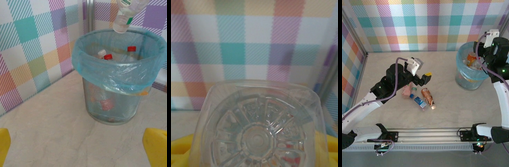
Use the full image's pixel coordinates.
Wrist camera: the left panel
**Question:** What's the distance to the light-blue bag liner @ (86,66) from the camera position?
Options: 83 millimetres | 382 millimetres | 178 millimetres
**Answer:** 382 millimetres

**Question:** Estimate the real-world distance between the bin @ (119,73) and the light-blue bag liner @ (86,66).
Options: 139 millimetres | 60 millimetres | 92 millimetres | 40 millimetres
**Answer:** 92 millimetres

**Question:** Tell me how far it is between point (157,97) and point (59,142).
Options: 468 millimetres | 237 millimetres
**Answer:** 468 millimetres

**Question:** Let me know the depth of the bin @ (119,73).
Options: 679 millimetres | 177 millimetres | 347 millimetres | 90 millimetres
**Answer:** 347 millimetres

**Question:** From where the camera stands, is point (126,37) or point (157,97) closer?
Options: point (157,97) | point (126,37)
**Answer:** point (126,37)

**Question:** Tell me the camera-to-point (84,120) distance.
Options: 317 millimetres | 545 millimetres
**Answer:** 545 millimetres

